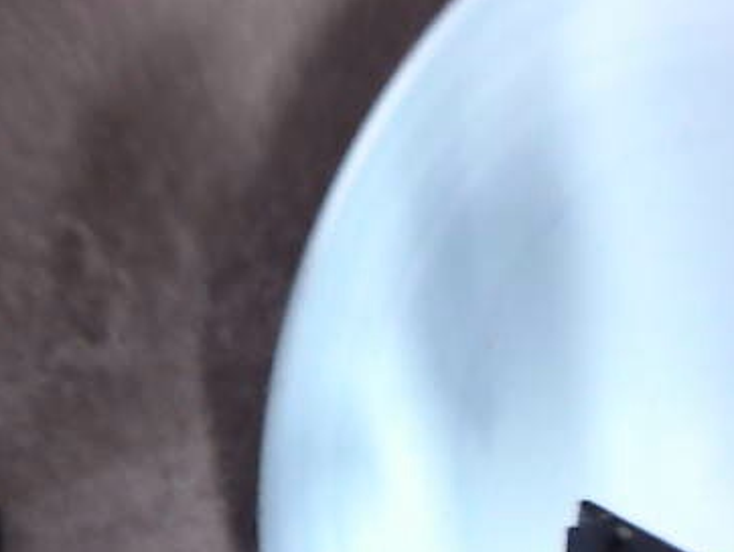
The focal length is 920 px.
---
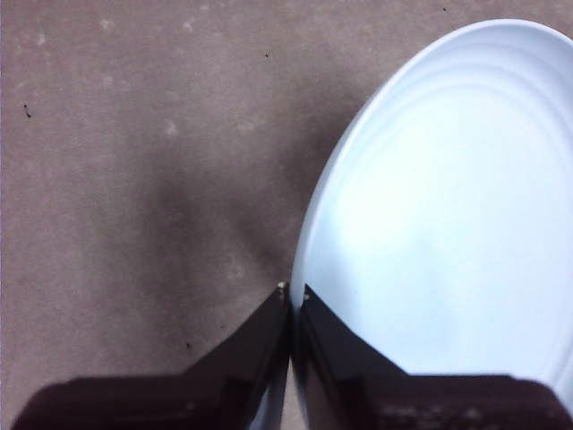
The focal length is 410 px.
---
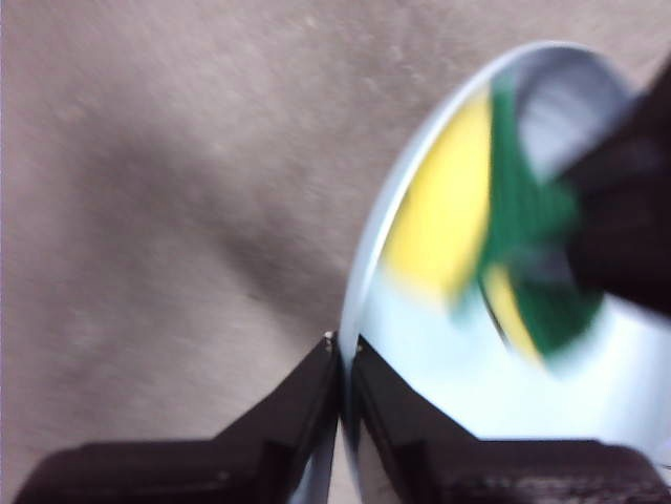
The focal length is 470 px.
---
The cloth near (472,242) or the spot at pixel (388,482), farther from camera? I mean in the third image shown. cloth near (472,242)
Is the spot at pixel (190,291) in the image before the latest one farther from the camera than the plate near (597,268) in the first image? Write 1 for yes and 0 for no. 1
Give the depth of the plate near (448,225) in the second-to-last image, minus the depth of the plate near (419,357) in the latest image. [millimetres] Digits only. 26
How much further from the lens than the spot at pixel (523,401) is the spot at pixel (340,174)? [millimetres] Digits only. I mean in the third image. 171
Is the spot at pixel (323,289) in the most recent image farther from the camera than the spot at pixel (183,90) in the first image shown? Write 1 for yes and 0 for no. 1
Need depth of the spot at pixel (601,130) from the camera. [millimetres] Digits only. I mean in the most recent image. 185
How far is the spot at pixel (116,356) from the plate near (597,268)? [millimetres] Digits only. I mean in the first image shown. 87
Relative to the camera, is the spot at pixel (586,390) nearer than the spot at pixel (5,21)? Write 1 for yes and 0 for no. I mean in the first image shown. 0
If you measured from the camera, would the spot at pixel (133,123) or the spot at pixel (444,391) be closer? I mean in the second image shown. spot at pixel (444,391)
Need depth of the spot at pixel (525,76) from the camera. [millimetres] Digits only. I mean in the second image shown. 178
